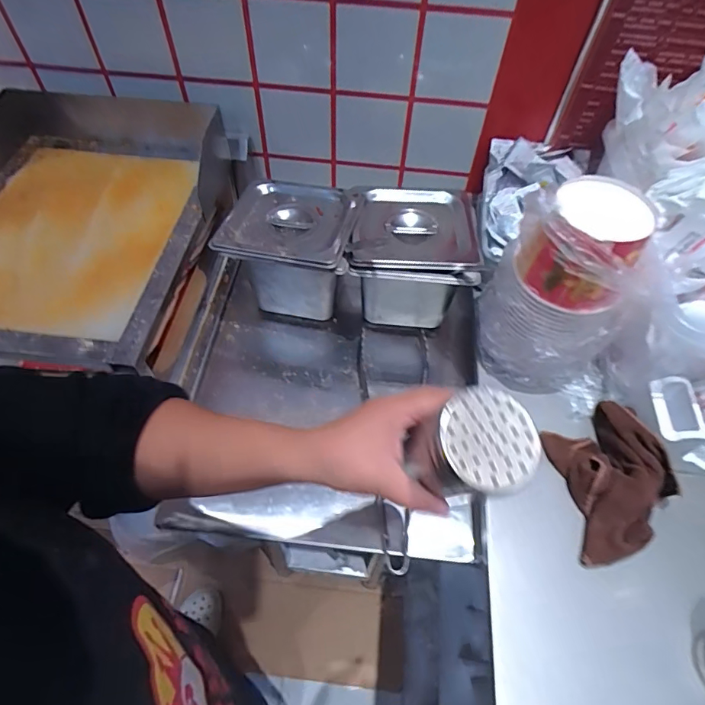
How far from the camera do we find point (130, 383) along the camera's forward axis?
380mm

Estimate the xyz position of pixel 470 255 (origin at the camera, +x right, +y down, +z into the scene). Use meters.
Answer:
(0.156, -0.129, 0.615)

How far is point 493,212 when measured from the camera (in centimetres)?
68.6

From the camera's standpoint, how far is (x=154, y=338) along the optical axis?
69.4cm

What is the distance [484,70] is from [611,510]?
684 millimetres

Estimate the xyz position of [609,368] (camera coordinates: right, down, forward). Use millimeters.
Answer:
(324, 20, 586)

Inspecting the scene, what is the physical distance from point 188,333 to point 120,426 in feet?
1.171

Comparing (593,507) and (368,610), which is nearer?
(593,507)

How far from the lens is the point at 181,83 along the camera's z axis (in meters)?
0.718

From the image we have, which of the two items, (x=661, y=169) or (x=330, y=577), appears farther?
(x=330, y=577)

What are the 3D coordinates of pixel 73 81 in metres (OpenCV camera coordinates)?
(-0.448, -0.436, 0.748)

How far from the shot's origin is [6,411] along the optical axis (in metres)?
0.335

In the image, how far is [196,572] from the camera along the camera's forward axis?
123.4 cm

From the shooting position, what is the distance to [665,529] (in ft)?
1.705

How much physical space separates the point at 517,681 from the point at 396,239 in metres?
0.540

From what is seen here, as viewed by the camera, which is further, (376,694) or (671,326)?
(376,694)

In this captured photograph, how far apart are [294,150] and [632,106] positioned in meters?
0.519

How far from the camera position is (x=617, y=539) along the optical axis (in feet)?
1.609

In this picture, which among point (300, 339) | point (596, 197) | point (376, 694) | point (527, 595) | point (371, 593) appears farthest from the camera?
point (371, 593)

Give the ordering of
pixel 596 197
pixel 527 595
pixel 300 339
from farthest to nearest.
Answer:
pixel 300 339
pixel 527 595
pixel 596 197

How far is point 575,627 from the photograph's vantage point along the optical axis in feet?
1.638

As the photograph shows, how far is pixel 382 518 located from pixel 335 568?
61.8 centimetres

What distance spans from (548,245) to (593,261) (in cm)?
4.6
